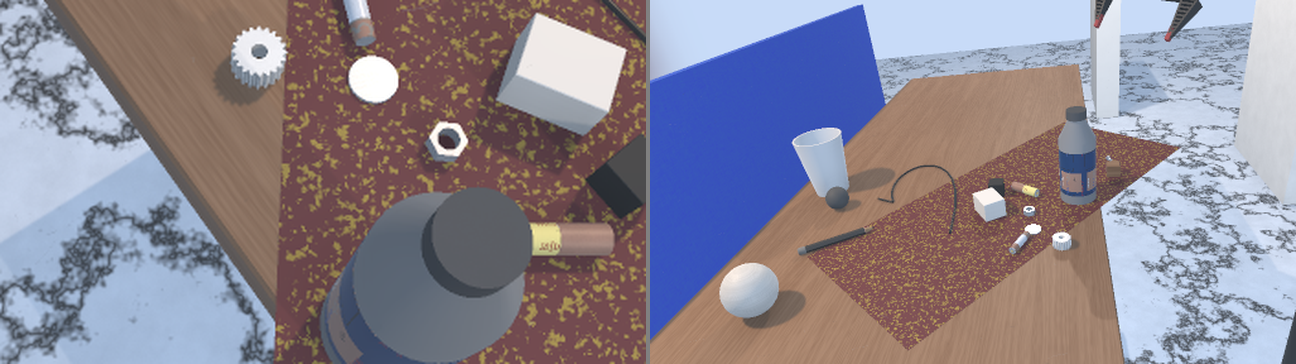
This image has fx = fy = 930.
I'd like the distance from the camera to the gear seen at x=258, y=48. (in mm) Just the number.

428

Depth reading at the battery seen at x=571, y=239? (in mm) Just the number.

413

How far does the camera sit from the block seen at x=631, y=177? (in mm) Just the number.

415

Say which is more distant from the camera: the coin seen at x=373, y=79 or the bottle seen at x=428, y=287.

coin

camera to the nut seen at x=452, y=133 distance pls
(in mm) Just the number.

432

